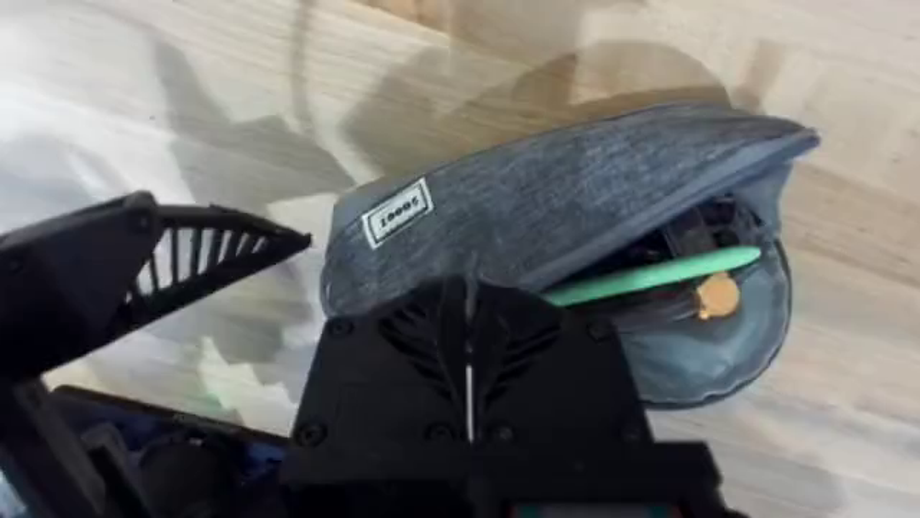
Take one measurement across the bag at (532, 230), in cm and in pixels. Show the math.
Real size ≈ 22.5 cm
Edges: (340, 200), (788, 272)
Size in the image = √((788 - 340)² + (272 - 200)²) = 454 px
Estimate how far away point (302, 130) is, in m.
0.274
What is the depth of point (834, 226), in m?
0.294
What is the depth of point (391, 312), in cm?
15.0
